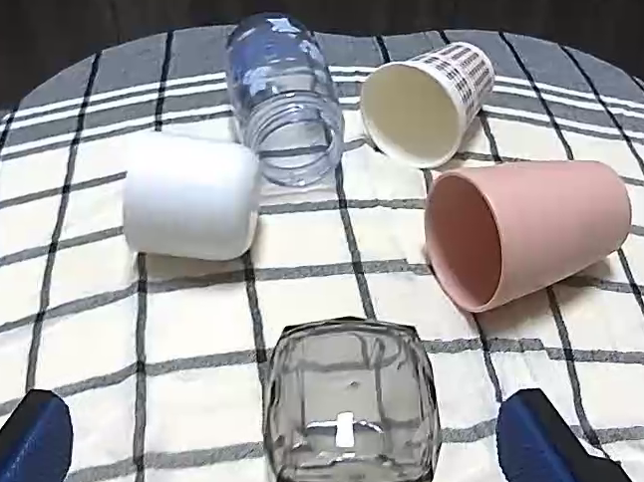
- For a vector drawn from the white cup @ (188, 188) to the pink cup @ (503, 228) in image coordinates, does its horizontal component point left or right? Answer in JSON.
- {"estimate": "right"}
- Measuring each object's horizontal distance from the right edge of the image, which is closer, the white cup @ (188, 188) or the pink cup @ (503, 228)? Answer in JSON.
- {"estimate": "the pink cup"}
